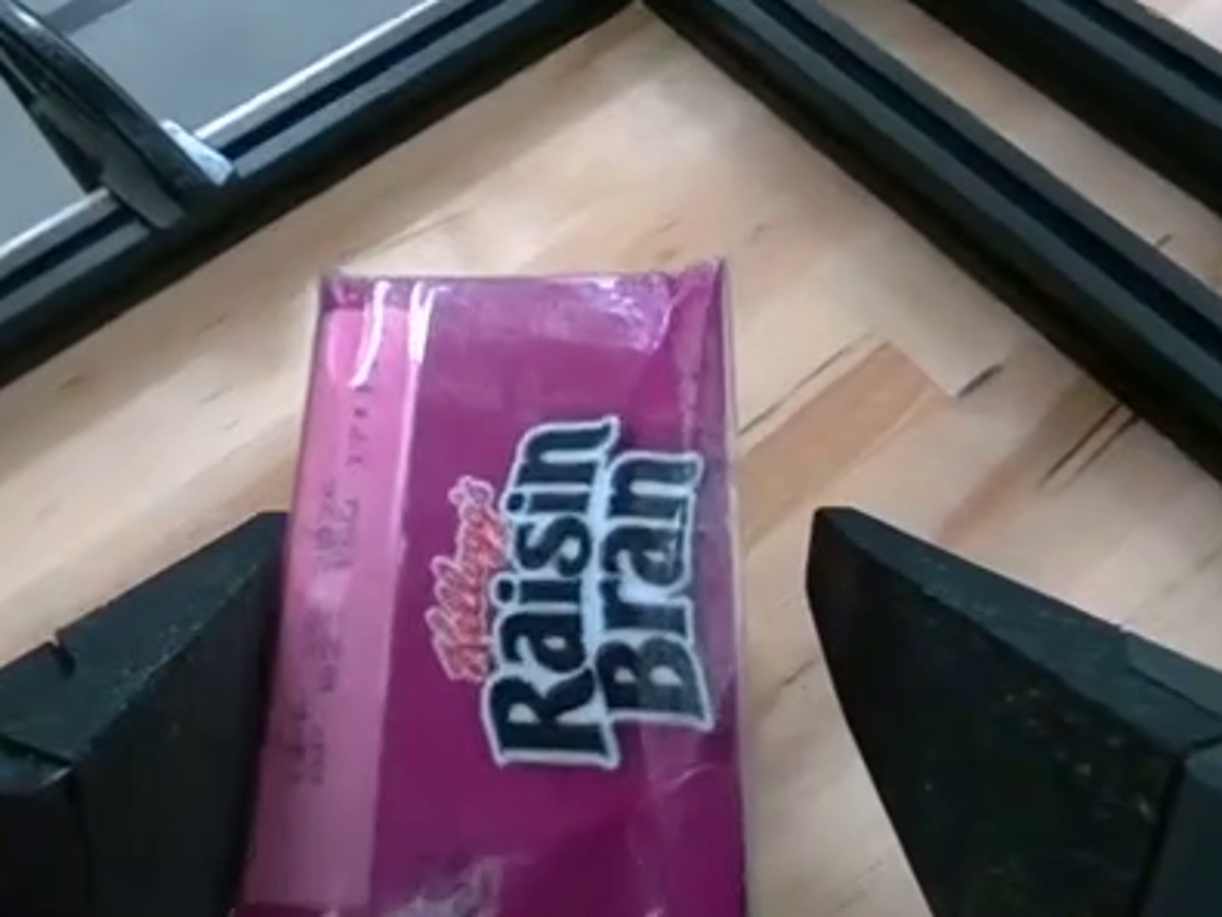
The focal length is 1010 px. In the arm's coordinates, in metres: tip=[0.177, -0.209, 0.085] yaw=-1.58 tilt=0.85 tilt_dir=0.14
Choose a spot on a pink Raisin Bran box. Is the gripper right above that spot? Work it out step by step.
Pink Raisin Bran box: at (516, 597)
Where the gripper would land: (572, 550)
Error right in the image ≈ -0.005 m
Error up in the image ≈ -0.009 m
Image right, in the arm's axes = (cos(yaw), sin(yaw)) = (cos(-1.58), sin(-1.58)) = (-0.009, -1.000)
Image up, in the arm's axes = (-sin(yaw), cos(yaw)) = (1.000, -0.009)
Move = error right * image right + error up * image up = -0.005 * (-0.009, -1.000) + (-0.009) * (1.000, -0.009) = (-0.009, 0.005) m
Target = tip + move = (0.177, -0.209) + (-0.009, 0.005) = (0.168, -0.204) m
Length of the move = sqrt((-0.009)^2 + 0.005^2) = 0.010 m
Lined up (within 0.02 m)? 0.010 < 0.02, so yes
